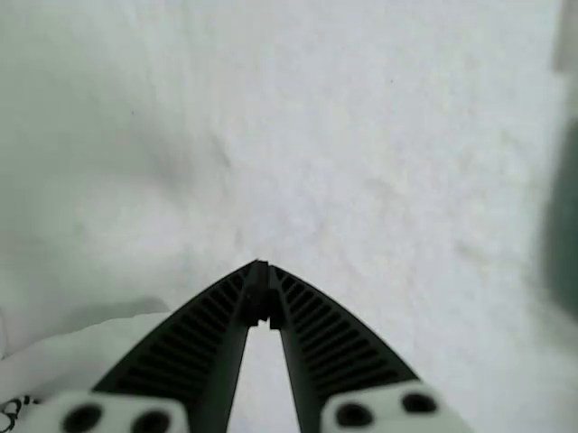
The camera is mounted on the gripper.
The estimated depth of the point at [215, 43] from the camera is 13.6 cm.
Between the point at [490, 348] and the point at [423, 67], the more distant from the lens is the point at [490, 348].
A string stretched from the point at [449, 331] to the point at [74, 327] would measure 17.1 cm.
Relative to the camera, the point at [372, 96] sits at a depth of 14.3 cm.
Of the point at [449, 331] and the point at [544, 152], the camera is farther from the point at [449, 331].
